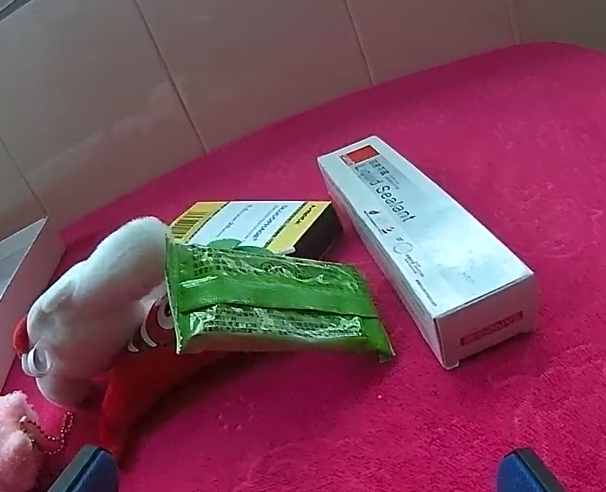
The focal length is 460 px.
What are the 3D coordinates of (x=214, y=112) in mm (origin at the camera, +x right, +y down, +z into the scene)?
(-93, -144, 472)

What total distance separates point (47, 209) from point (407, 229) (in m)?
0.44

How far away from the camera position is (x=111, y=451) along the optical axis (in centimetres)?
18.3

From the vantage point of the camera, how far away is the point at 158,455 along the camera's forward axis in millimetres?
180

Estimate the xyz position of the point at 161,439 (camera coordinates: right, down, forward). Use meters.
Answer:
(-0.064, 0.085, 0.187)

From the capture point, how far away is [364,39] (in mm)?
467

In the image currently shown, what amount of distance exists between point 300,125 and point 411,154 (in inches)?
6.32

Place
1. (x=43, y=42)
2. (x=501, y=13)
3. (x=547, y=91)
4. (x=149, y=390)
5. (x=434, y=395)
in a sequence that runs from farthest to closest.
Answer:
1. (x=501, y=13)
2. (x=43, y=42)
3. (x=547, y=91)
4. (x=149, y=390)
5. (x=434, y=395)

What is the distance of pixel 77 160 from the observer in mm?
460

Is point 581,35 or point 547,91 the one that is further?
point 581,35

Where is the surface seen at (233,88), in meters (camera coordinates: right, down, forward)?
(-0.072, -0.168, 0.465)

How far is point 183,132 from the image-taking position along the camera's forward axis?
47.6 cm

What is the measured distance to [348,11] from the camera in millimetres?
450

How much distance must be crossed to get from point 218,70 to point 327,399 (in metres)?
0.38

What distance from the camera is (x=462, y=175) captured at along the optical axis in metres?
0.28

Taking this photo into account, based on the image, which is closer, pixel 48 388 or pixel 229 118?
pixel 48 388

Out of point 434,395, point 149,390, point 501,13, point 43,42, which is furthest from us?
point 501,13

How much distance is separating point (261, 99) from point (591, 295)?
39.1 cm

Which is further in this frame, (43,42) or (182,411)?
(43,42)

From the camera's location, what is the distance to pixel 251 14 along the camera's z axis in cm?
43.2

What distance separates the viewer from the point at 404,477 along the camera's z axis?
0.453 ft

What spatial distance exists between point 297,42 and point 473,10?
21.2 centimetres

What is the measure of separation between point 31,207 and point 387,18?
44.7 centimetres
